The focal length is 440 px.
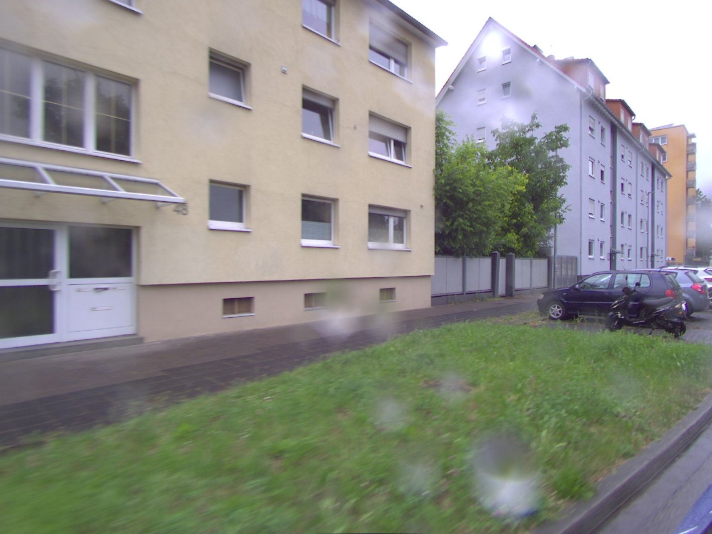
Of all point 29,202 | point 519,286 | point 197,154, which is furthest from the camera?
point 519,286

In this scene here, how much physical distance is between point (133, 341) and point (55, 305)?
4.35ft

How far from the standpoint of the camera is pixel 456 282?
55.5 feet

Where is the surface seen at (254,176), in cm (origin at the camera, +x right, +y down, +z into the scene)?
(-227, -196, 1002)

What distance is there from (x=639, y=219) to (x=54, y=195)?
4602cm

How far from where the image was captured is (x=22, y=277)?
719cm

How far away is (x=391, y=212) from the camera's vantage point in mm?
13862

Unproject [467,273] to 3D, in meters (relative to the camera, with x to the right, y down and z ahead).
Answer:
(4.41, 0.26, 17.32)

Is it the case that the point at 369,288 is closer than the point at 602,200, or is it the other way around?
the point at 369,288

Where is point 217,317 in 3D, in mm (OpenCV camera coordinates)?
(-2917, 1028, 9499)

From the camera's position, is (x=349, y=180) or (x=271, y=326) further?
(x=349, y=180)

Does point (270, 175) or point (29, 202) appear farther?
point (270, 175)

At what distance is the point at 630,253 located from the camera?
37.8 m

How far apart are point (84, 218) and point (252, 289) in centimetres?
360

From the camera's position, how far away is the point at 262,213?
33.4 feet

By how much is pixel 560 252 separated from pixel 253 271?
24.5 m

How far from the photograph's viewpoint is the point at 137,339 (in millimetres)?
8196

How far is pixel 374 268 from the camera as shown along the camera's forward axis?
42.8 ft

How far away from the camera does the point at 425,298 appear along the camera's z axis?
15086 millimetres

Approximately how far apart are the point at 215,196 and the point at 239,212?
28.8 inches

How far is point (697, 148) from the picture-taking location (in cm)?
7064

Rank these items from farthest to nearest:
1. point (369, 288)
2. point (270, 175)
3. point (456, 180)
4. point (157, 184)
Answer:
1. point (456, 180)
2. point (369, 288)
3. point (270, 175)
4. point (157, 184)

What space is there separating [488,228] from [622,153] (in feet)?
83.6
